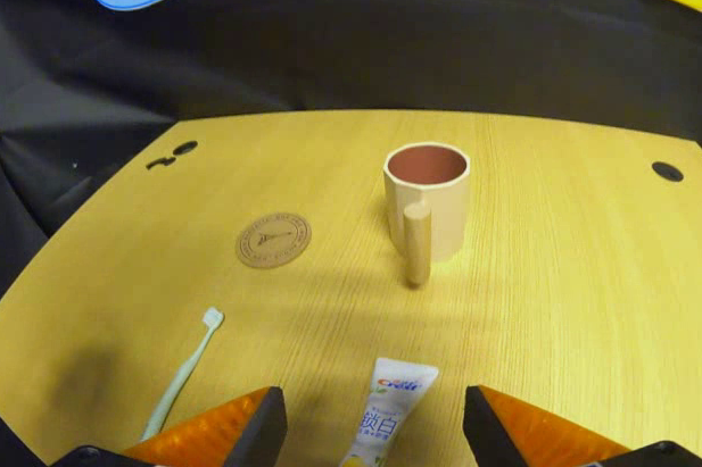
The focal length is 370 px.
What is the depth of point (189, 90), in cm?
64.1
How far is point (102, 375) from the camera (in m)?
0.290
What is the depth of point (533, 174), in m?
0.468
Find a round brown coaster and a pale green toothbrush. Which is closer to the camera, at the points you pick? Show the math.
Round brown coaster: at (273, 239), depth: about 43.0 cm
Pale green toothbrush: at (186, 369), depth: about 29.4 cm
Comparison: 29.4 < 43.0
Closer: pale green toothbrush
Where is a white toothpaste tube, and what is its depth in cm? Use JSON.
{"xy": [370, 461], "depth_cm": 21.6}
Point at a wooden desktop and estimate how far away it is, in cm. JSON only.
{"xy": [610, 314], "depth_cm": 28.4}
